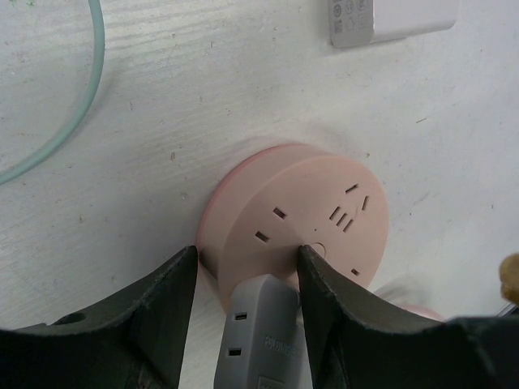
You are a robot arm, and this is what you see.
**find the forward offset of the socket at pixel x=293, y=196 from the fingertips along the tool axis
(in centimeters)**
0.8cm

**Which way should I jog the tool to line it up with the socket at pixel x=293, y=196, left or right?**
right

